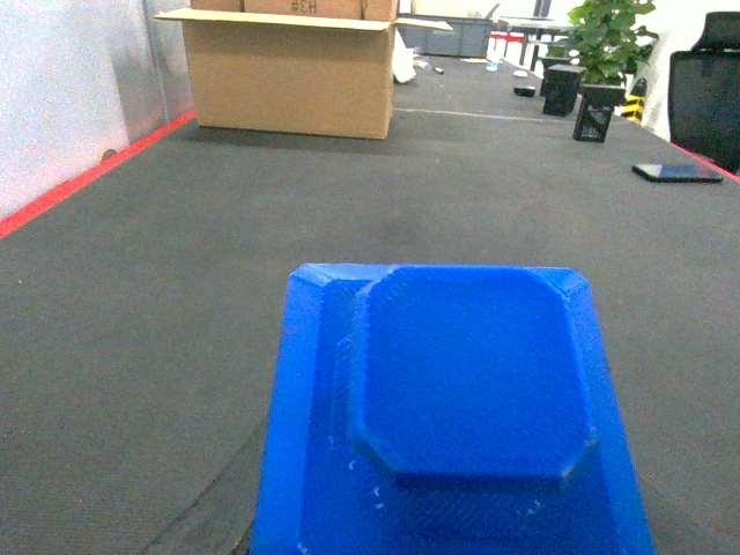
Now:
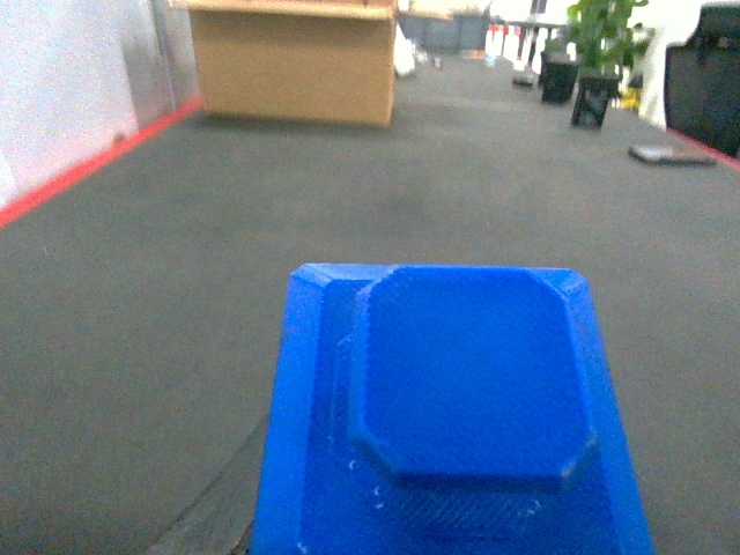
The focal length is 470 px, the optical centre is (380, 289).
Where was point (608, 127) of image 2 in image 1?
[611, 139]
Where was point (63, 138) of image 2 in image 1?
[49, 154]
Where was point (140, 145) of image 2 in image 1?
[129, 160]
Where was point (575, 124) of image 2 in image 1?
[577, 136]
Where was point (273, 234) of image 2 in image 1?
[261, 258]
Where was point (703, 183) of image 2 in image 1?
[708, 200]
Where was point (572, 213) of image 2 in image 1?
[573, 234]
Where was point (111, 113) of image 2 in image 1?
[100, 128]
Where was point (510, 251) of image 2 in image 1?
hidden
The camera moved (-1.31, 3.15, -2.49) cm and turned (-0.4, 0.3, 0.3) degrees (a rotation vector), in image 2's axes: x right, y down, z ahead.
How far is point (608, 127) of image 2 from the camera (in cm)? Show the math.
In image 1: (611, 139)
Lens distortion: small
Without the rotation = (611, 139) rotated by (0.4, -0.3, -0.3) degrees = (608, 135)
Shift in y = 135 − 127 = 8 px, too small to triangulate
Depth by eye ≈ 128.1 cm
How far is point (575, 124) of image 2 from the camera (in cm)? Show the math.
In image 1: (577, 136)
Lens distortion: small
Without the rotation = (577, 136) rotated by (0.4, -0.3, -0.3) degrees = (574, 132)
Shift in y = 132 − 124 = 8 px, too small to triangulate
Depth by eye ≈ 126.5 cm
